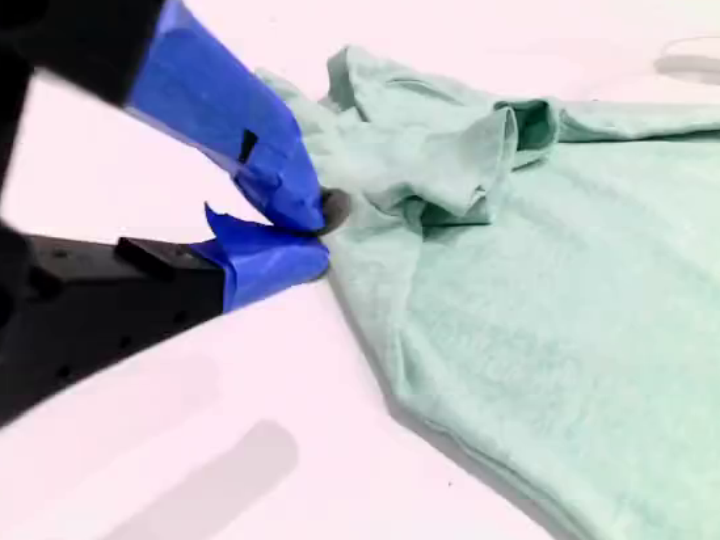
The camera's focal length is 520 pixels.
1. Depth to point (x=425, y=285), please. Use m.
About 0.146 m.
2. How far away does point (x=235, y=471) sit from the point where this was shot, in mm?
106 mm from the camera.
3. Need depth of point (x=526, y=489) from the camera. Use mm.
97 mm from the camera.
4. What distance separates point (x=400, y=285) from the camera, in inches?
Roughly 5.6 in.
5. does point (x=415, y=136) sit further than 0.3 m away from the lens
no
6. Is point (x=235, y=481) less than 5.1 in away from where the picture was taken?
yes
